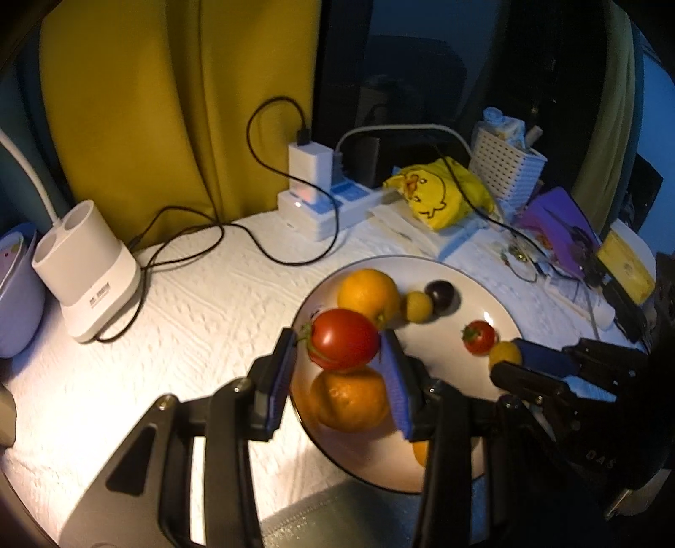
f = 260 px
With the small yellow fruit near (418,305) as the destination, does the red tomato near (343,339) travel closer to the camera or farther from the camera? farther
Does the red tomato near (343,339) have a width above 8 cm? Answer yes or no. no
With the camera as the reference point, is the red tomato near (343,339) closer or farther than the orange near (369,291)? closer
